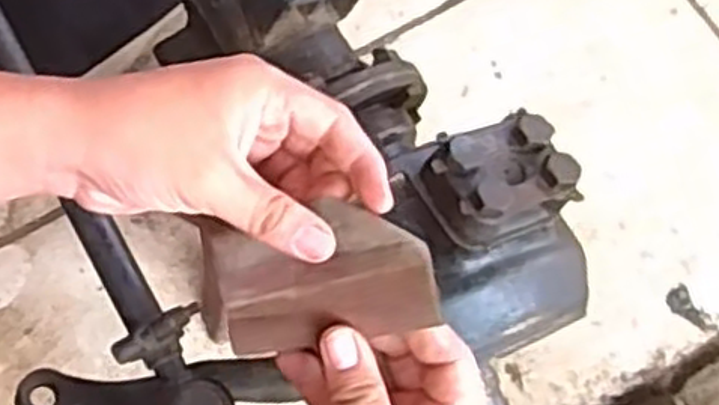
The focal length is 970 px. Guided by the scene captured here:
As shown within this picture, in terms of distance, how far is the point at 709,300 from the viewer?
91.9cm

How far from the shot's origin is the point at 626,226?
94.3 centimetres

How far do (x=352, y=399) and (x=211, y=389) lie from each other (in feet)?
0.38

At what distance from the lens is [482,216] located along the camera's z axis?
473 millimetres

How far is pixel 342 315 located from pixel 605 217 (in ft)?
1.86

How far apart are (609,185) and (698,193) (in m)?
0.08

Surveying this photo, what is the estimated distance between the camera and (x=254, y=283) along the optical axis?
1.441 feet

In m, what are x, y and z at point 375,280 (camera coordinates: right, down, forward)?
(0.006, 0.034, 0.423)

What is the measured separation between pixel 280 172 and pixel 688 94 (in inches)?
24.77

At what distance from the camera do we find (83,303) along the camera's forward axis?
32.37 inches

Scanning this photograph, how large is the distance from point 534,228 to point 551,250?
0.02 meters

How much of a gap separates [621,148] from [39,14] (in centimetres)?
56.2

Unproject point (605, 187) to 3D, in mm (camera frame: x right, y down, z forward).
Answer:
(227, -15, 951)

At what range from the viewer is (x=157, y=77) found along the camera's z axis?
0.42m

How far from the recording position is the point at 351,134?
43.8 cm

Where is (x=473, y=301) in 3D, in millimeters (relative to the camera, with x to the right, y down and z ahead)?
(55, 49, 496)

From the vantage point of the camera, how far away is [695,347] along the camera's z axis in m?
0.90

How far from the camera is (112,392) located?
0.54 meters
